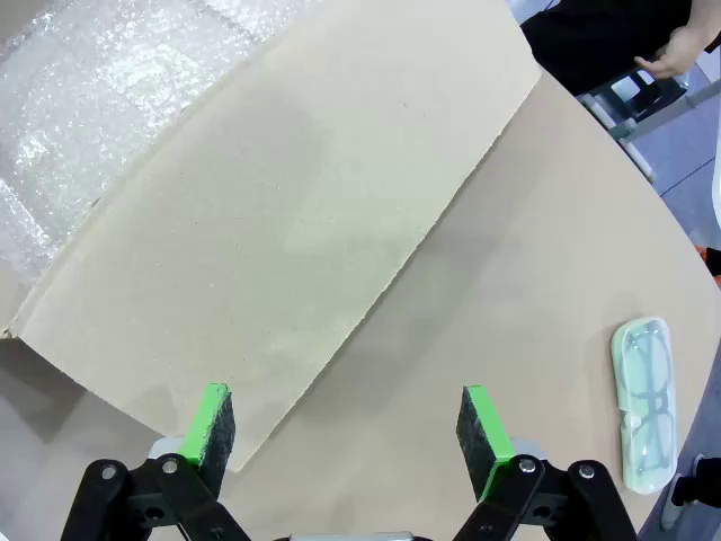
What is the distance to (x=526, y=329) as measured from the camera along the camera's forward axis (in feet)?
0.894

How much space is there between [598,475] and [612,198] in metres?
0.298

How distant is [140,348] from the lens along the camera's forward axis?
14.9 cm

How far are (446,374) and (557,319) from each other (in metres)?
0.098

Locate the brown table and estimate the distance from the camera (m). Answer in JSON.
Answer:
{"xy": [530, 281], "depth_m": 0.277}

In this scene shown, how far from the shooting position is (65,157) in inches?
8.40

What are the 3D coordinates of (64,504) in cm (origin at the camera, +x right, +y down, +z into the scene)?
(-20.6, 15.7, 19.5)

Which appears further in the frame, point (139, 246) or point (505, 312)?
point (505, 312)

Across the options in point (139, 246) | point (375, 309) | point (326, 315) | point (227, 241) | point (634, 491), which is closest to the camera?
point (139, 246)

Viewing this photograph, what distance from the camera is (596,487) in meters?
0.077

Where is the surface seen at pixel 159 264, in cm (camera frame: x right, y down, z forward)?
(-7.9, -0.5, 14.7)

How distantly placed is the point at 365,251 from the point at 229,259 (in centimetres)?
6.9

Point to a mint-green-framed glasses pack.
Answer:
(644, 407)

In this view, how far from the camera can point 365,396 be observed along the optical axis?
0.246 meters

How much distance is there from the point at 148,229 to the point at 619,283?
1.108 ft

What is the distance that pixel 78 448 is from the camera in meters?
0.204

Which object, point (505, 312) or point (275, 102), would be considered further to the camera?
point (505, 312)

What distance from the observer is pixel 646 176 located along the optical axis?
145.0cm

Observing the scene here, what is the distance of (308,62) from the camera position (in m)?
0.161
